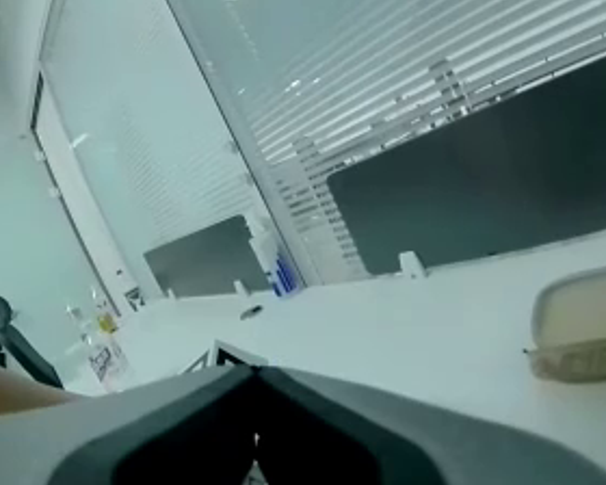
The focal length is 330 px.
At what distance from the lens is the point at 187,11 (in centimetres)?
65.7

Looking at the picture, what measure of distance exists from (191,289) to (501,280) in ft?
3.322

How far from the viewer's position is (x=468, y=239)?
553 millimetres

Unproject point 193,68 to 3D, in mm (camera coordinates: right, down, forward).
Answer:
(-272, -442, 727)

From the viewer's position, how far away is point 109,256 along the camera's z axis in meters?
1.644

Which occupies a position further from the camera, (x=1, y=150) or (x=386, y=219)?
(x=1, y=150)

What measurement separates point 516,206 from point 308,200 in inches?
16.09

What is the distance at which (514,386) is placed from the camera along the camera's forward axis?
0.315 m

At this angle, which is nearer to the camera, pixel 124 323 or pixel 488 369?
pixel 488 369

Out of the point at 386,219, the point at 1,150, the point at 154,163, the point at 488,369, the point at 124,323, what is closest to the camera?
the point at 488,369

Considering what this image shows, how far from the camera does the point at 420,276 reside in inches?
24.47

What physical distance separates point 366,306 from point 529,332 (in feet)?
0.985

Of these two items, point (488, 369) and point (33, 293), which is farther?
point (33, 293)

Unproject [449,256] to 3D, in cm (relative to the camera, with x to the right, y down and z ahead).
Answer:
(26.8, 2.9, 58.9)

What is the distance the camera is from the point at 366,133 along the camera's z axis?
1.900 ft

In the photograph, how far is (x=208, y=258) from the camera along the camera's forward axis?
1.025 meters

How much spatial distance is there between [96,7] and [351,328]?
1.279 metres

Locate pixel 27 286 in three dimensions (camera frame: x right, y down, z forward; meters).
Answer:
(-1.813, 0.350, 1.741)

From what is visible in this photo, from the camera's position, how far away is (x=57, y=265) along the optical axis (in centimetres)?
187.6

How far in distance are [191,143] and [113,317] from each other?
915 millimetres

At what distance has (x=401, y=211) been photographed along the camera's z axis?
1.959 ft

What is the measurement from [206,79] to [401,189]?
1.750 ft

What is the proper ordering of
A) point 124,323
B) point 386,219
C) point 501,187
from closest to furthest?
point 501,187
point 386,219
point 124,323
